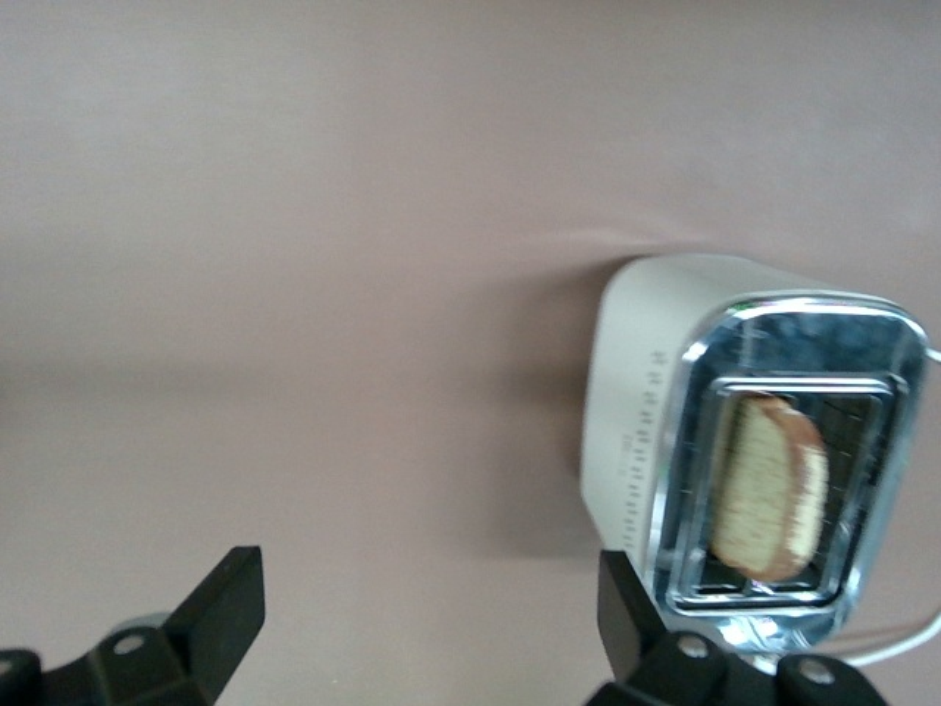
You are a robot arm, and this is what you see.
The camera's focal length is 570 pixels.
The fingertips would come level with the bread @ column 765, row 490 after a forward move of 15 cm.
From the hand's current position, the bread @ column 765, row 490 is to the right.
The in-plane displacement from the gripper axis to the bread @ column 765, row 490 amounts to 18 cm right and 3 cm down.
